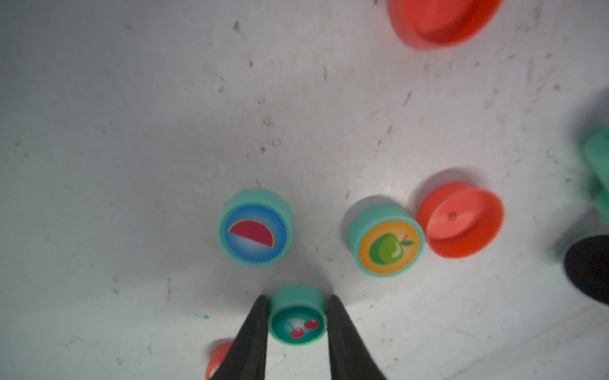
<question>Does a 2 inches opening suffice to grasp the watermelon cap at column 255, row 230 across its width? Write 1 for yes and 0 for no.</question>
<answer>1</answer>
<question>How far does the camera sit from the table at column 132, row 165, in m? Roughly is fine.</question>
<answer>0.07</answer>
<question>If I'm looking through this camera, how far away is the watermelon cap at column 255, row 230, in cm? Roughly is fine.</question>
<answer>7</answer>
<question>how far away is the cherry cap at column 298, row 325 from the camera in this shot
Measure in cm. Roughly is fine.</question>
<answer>9</answer>
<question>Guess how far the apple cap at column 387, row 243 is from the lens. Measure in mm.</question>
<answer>77</answer>
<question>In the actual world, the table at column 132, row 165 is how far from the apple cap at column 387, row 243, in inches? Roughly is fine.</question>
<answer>4</answer>
